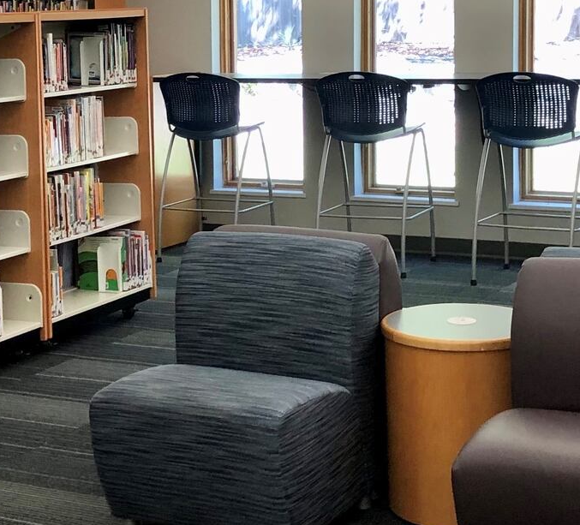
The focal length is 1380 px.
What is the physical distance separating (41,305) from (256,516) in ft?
8.32

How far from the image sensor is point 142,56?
647 cm

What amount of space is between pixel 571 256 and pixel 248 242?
0.94 m

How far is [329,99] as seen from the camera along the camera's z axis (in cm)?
744

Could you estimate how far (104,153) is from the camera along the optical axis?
6.35 metres

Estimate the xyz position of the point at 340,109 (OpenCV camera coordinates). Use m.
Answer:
(0.27, -0.82, 7.43)

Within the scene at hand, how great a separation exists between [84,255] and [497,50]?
2.80 metres

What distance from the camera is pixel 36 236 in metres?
5.77

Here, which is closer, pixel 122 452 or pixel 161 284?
pixel 122 452

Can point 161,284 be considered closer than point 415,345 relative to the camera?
No

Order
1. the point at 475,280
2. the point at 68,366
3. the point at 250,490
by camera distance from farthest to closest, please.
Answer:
the point at 475,280
the point at 68,366
the point at 250,490

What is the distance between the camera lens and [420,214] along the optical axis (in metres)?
7.94

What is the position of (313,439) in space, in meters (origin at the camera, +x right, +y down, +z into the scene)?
(0.06, 0.45, 3.54)

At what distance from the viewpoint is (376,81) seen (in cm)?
727

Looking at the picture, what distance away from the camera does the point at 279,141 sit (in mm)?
8620

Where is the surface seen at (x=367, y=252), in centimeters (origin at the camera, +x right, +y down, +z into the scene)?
(21, -3, 375)

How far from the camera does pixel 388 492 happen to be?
3890 millimetres

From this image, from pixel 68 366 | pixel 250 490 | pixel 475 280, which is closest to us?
pixel 250 490

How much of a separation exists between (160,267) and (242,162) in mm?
876

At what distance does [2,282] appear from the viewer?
5.88m

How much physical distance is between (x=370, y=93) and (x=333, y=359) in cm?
381

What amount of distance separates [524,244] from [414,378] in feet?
13.8

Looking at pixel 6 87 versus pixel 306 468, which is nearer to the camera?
pixel 306 468
